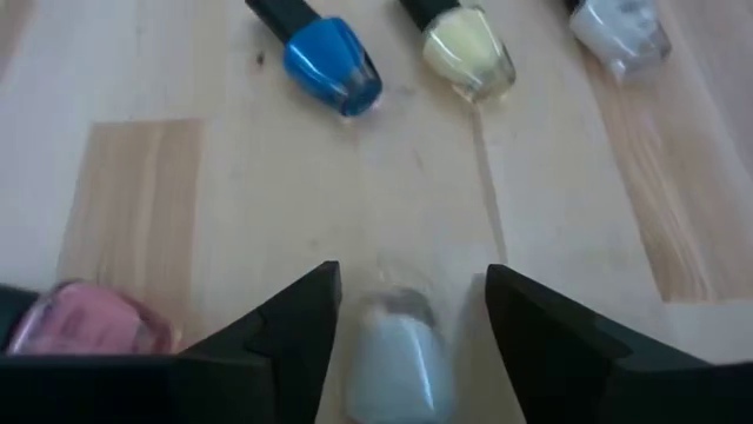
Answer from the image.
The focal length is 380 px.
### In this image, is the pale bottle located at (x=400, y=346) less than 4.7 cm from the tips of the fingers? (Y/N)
Y

